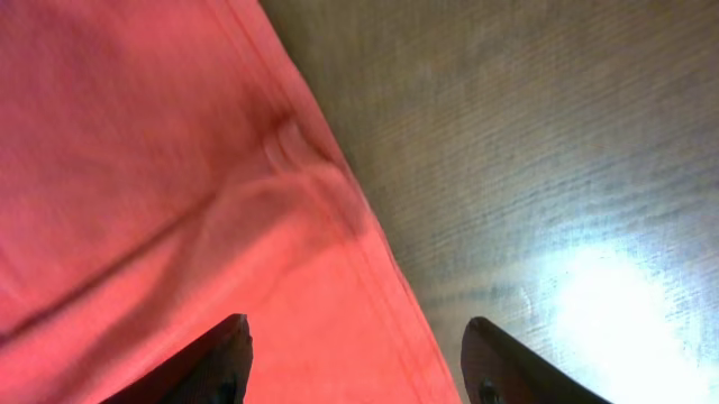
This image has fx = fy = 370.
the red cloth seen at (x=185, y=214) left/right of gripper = left
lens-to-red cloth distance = 16 cm
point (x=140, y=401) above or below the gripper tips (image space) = below
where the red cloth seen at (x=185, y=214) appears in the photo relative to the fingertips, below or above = above
